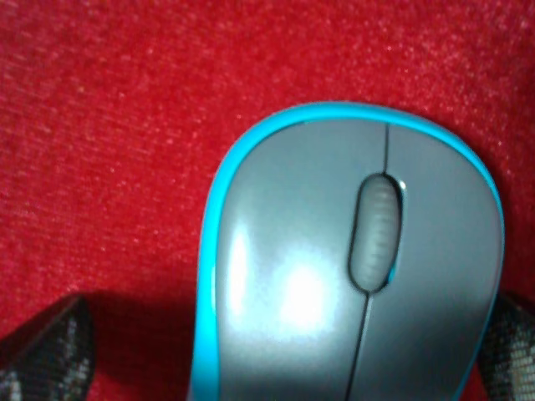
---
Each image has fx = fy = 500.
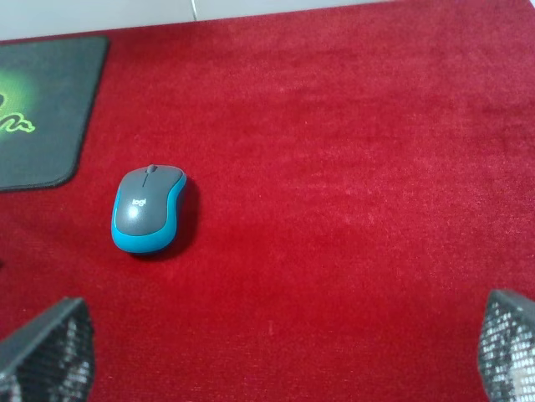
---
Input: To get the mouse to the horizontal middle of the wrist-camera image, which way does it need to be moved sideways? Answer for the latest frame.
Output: Right.
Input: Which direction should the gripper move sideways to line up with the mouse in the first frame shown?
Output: Right.
